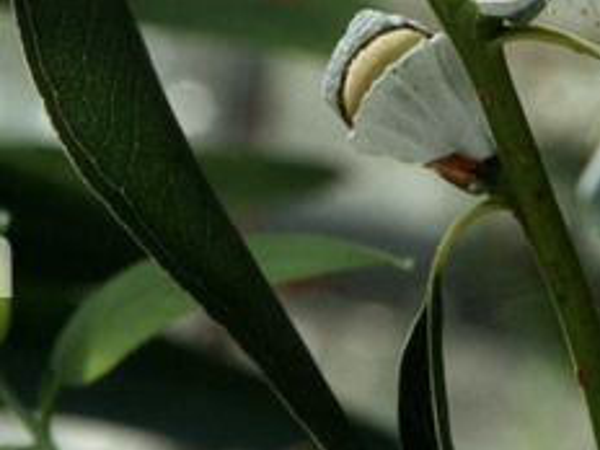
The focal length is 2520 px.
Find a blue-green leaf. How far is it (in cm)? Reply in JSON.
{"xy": [169, 303], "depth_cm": 39.5}
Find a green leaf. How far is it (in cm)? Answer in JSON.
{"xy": [146, 135], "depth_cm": 30.4}
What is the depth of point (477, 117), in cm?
30.0
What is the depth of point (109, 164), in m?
0.301
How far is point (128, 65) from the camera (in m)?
0.306
